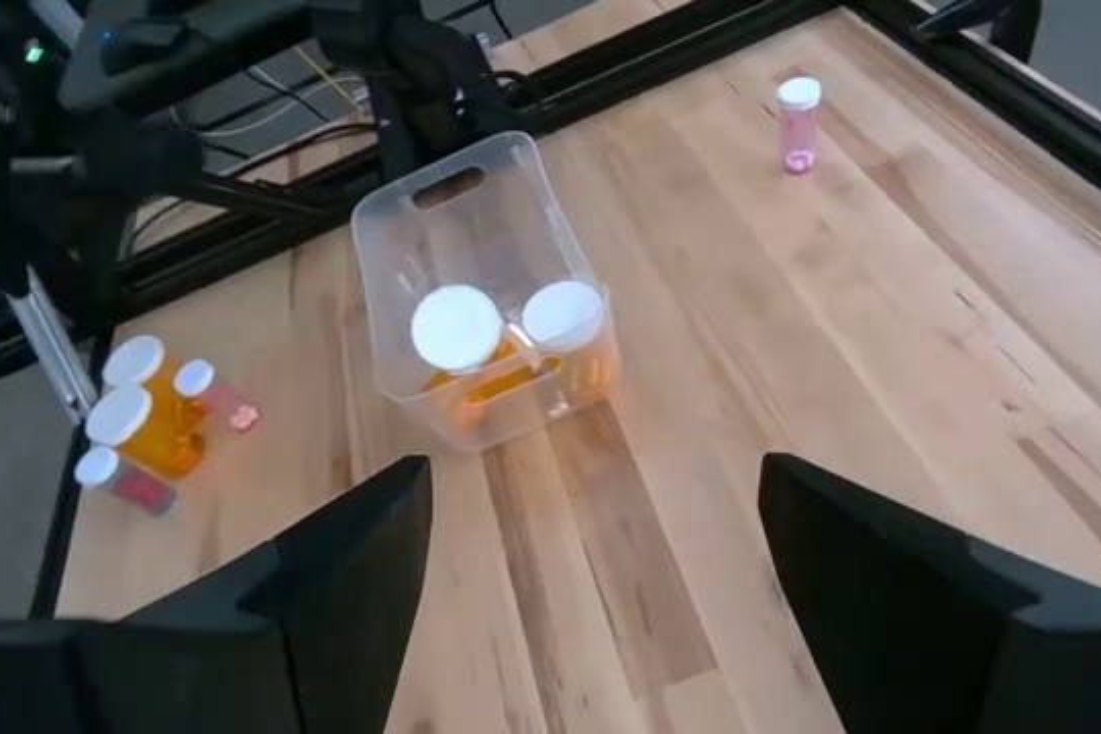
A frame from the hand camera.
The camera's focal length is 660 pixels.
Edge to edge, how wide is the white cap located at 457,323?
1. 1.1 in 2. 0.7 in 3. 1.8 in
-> 3
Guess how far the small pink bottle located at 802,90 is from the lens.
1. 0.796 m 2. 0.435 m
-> 2
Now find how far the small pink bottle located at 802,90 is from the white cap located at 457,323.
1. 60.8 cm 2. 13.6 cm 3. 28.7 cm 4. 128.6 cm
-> 3
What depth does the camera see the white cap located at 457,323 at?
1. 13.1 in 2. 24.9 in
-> 1
